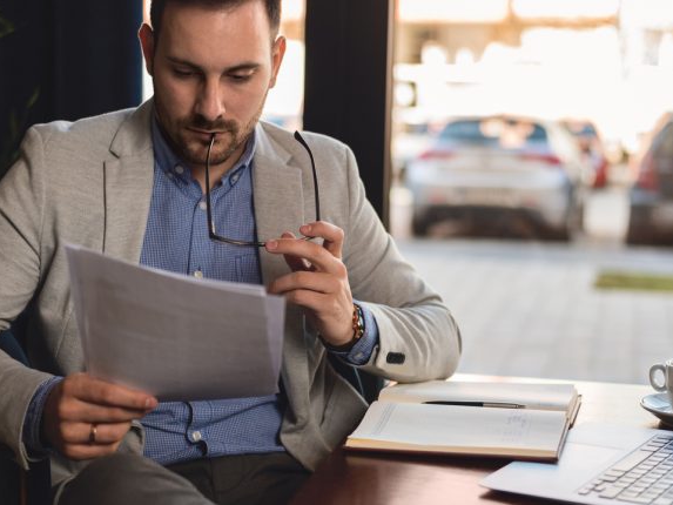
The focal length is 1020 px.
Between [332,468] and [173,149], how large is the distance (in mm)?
662

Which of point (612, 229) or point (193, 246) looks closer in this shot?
point (193, 246)

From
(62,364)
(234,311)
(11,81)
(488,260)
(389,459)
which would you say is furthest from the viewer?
(488,260)

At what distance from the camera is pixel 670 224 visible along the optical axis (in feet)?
28.8

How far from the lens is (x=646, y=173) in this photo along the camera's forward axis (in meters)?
8.30

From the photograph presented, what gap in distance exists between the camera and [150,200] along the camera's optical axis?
162cm

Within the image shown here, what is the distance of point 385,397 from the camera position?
4.88 ft

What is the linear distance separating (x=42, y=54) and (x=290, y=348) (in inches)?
47.2

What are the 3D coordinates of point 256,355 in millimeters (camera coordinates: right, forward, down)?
(-85, 1085, 110)

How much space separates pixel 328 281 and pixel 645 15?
6.26 m

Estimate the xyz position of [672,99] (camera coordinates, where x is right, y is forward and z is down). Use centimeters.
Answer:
(269, 826, -123)

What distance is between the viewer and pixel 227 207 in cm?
167

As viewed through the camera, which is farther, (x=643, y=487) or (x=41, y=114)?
(x=41, y=114)

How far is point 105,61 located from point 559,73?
293 inches

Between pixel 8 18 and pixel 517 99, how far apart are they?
7198 millimetres

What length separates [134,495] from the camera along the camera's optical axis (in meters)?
1.09

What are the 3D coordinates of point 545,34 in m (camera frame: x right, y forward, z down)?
(1.77, 8.71, -1.85)

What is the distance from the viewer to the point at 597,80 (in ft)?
29.9

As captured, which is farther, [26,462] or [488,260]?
[488,260]

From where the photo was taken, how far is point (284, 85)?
7.99 feet

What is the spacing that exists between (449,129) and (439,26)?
3.18 feet

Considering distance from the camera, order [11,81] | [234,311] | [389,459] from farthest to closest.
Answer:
[11,81] → [389,459] → [234,311]

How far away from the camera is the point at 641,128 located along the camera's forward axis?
29.0ft
